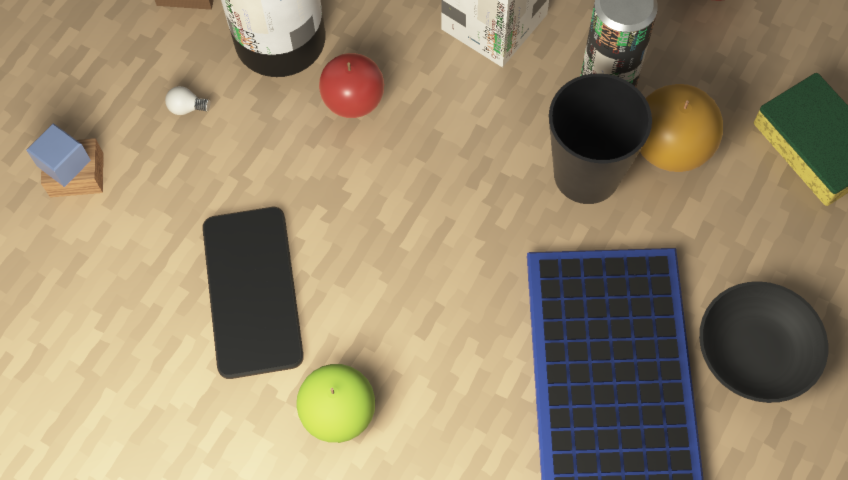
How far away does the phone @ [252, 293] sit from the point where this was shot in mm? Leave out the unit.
1065
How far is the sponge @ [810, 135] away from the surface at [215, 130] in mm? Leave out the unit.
540
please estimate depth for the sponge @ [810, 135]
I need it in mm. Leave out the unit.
1094
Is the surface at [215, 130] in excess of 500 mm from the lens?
Yes
